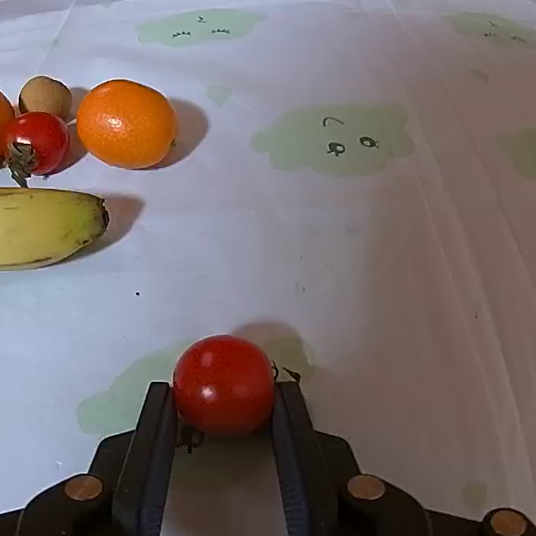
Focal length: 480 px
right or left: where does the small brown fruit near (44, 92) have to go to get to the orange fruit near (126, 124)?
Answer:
right
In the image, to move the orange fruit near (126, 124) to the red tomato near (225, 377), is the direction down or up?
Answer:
down
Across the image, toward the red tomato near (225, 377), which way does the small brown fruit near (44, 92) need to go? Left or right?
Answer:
right
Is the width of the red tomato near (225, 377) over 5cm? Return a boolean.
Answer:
false
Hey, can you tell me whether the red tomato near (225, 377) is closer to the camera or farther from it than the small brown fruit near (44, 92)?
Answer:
closer
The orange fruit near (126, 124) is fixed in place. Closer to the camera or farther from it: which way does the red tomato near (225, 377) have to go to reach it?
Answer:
farther
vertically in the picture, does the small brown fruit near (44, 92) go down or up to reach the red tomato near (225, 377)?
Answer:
down
